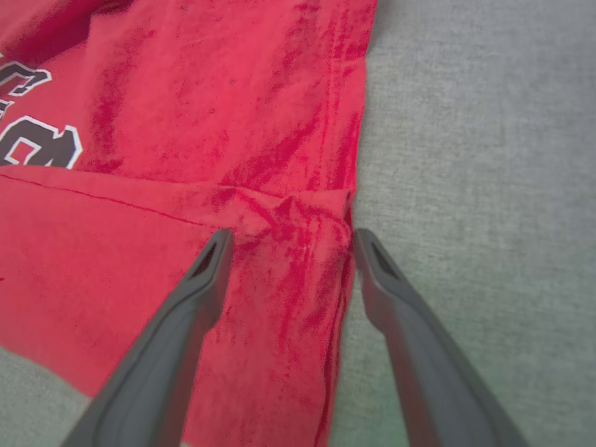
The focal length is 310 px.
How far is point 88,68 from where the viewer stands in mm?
168

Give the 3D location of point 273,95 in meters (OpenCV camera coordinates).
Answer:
(-0.011, -0.058, 0.135)

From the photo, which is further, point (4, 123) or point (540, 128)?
point (4, 123)

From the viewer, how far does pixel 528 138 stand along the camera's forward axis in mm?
118

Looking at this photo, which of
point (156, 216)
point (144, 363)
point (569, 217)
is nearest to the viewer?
point (144, 363)

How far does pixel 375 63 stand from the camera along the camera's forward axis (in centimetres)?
14.5

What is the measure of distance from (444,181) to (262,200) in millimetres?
71

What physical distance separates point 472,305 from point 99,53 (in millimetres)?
227

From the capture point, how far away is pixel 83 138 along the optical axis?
5.87 inches

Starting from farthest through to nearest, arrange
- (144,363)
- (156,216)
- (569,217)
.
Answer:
(156,216) > (569,217) > (144,363)

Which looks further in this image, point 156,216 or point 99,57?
point 99,57

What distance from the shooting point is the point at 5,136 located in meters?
0.169

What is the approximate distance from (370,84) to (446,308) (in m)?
0.102

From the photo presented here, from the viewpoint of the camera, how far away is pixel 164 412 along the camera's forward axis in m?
0.057

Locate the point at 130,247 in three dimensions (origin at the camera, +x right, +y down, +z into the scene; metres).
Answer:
(-0.074, 0.010, 0.130)

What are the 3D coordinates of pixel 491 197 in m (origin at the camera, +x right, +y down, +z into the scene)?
(0.071, -0.010, 0.112)

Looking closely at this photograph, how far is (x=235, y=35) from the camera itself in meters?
0.160

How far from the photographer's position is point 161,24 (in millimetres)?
174

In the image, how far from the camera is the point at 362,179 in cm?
12.3

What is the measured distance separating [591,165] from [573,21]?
81mm

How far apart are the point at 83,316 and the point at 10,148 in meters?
0.119

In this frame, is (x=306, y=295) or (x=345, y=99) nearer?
(x=306, y=295)

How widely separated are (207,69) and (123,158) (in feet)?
0.210
